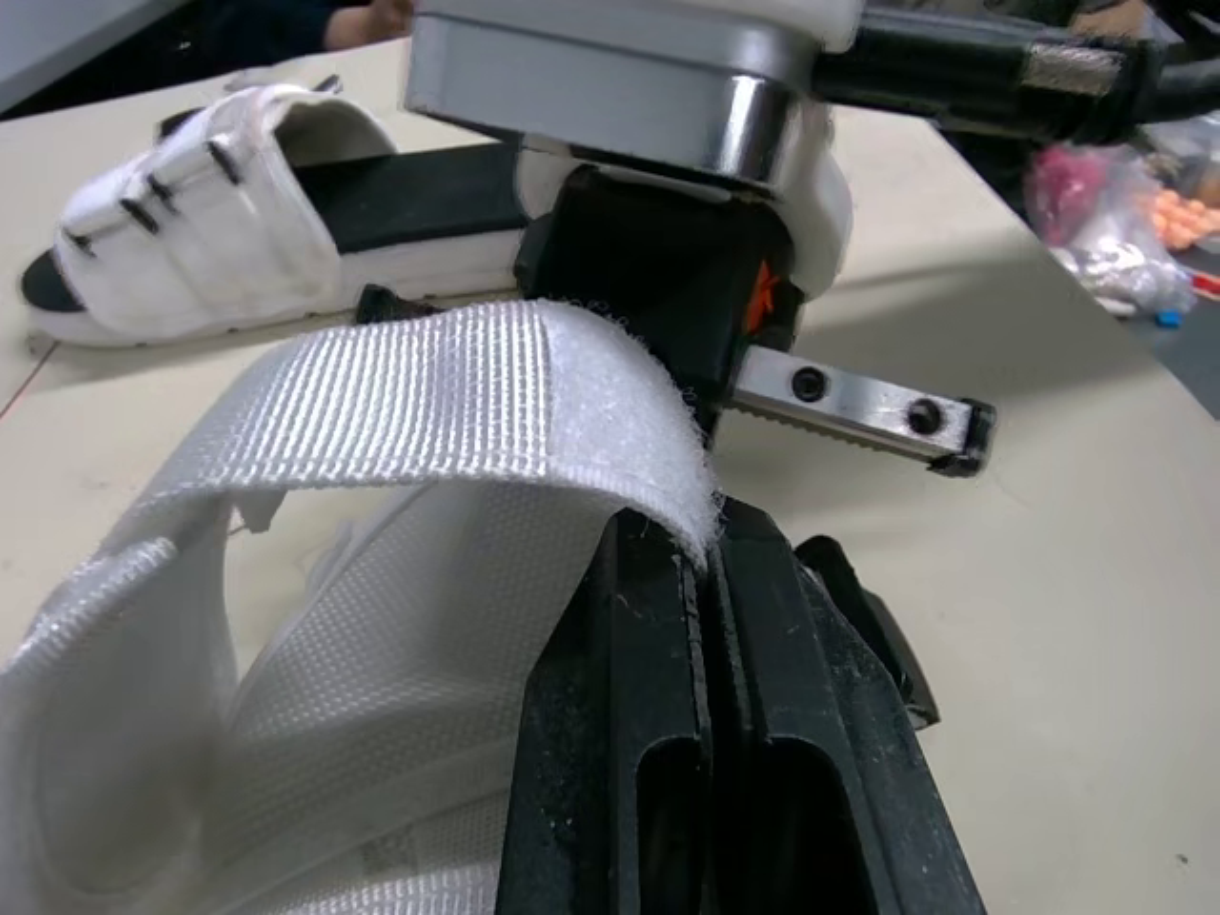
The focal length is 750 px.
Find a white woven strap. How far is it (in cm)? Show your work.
Pixel: (197, 237)
Edges: (208, 110), (246, 324)
Span in the image = √((246 − 208)² + (324 − 110)²) = 217 px
Real span ≈ 7.7 cm
Depth = focal length × real span ÷ span in the image = 750 × 7.7 ÷ 217 = 26.6 cm
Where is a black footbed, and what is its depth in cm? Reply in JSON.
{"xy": [384, 201], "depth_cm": 30.7}
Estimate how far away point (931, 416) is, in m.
0.124
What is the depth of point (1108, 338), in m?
0.220
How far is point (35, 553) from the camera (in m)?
0.236
